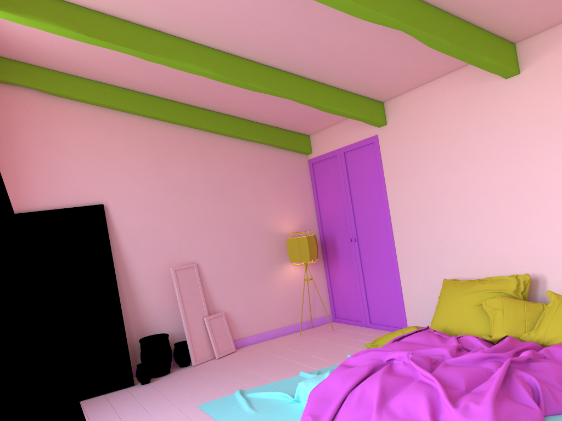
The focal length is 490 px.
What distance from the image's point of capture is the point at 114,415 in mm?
4764

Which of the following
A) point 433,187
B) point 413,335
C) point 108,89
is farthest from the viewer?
point 108,89

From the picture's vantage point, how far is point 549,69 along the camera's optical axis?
4225 millimetres

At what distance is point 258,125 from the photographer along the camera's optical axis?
716 centimetres

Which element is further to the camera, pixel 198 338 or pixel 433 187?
pixel 198 338

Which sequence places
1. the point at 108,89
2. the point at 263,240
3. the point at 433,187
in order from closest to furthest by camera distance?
1. the point at 433,187
2. the point at 108,89
3. the point at 263,240

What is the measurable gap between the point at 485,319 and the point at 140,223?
4.24 meters

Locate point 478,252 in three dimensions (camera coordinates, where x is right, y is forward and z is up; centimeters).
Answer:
(207, 510, -38)

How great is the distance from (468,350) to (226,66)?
3559 millimetres

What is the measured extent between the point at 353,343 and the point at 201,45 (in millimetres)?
3952

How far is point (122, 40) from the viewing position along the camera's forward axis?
457 centimetres

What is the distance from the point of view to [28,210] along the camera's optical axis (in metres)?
5.73

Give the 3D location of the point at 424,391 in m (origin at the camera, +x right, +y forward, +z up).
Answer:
(0.93, 3.16, -1.14)

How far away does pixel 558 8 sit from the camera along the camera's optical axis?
12.8 feet

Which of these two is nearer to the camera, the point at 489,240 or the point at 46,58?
the point at 489,240

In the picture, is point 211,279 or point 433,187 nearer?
point 433,187

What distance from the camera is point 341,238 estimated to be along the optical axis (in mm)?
7195

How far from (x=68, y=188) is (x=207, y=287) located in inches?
86.6

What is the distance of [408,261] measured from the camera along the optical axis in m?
6.02

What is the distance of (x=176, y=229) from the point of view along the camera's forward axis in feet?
21.5

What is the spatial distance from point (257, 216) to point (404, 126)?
2.51m

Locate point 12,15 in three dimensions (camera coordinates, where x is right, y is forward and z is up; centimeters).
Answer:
(-229, 415, 172)

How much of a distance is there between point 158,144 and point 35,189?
161 cm
